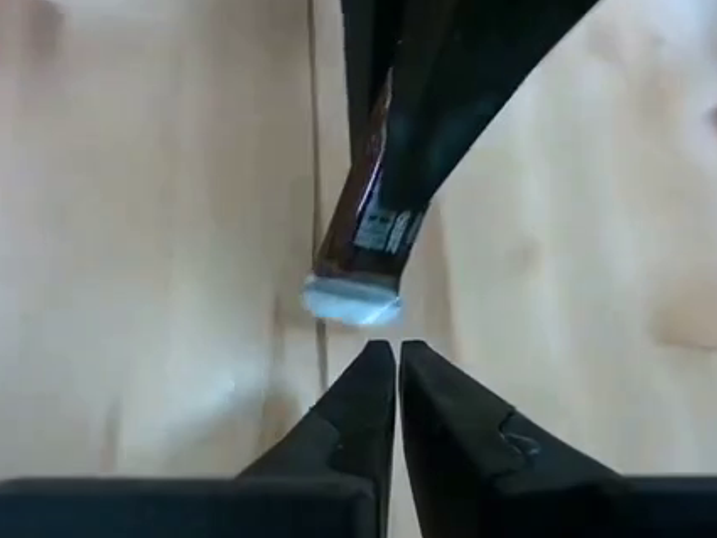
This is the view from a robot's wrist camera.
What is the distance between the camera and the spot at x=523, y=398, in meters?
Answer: ~0.176 meters
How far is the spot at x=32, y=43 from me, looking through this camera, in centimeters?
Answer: ~14.9 centimeters
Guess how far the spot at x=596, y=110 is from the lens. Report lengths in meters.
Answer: ~0.235 meters
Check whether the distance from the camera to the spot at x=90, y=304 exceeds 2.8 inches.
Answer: Yes
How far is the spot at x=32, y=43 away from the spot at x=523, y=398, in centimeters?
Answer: ~18.0 centimeters
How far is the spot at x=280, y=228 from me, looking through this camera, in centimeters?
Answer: ~16.1 centimeters
